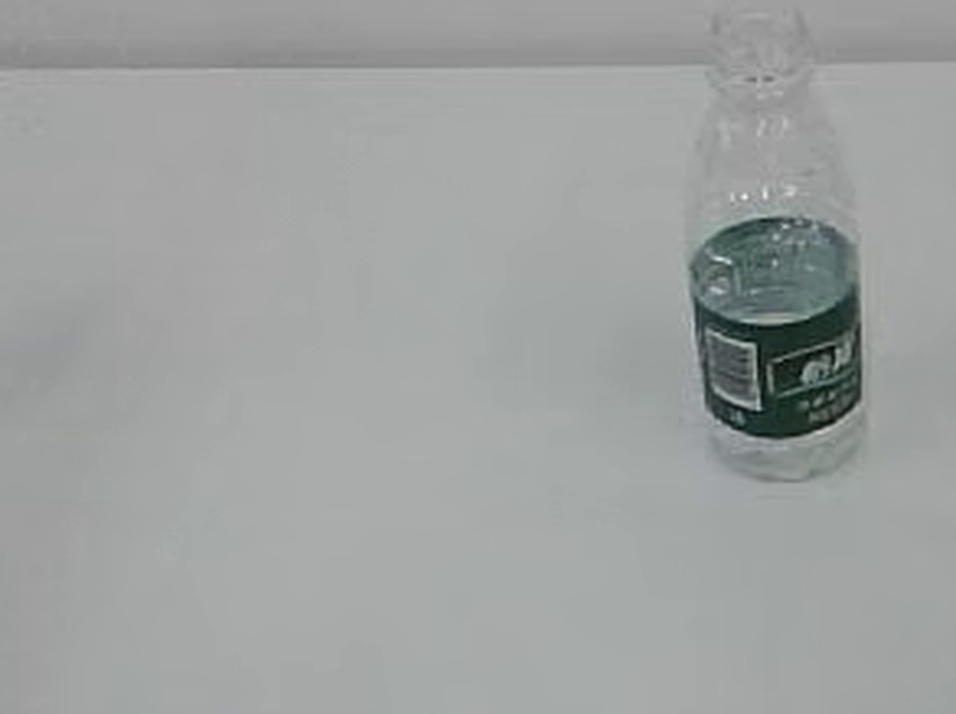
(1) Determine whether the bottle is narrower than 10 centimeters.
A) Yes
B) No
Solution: A
